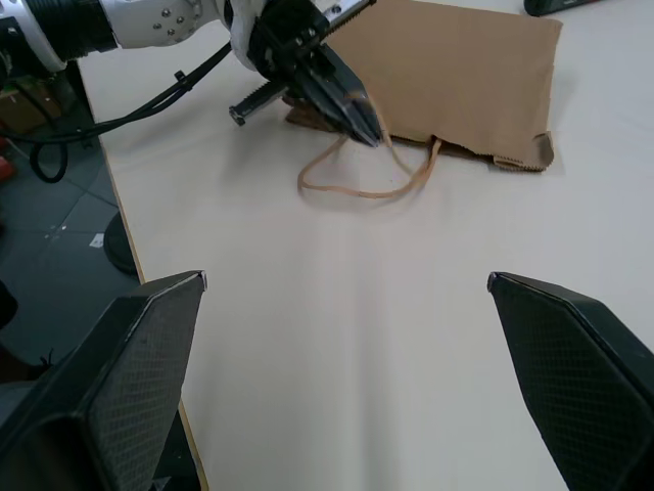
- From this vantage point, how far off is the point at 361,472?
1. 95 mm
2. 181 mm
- 2.
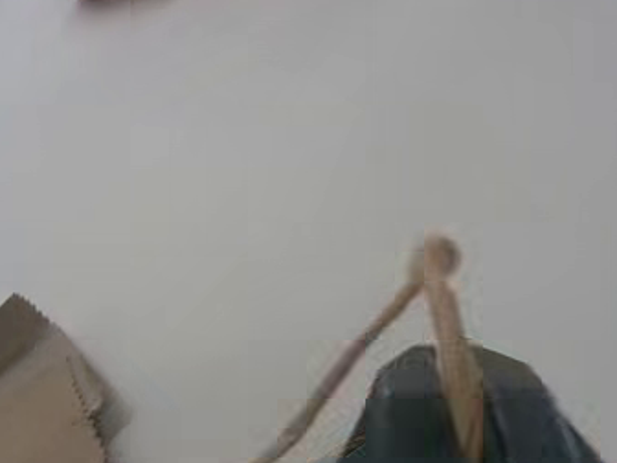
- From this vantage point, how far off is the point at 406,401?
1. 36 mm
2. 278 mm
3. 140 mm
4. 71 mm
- 4.
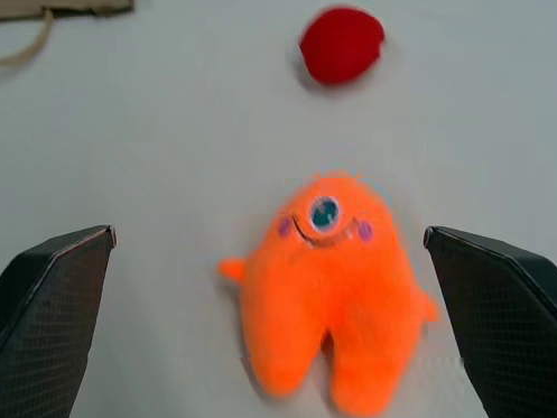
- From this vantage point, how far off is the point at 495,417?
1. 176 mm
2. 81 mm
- 2.
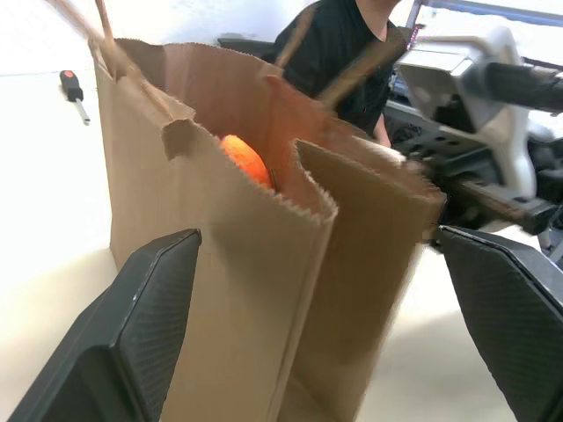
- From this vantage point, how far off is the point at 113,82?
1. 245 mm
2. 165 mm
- 2.
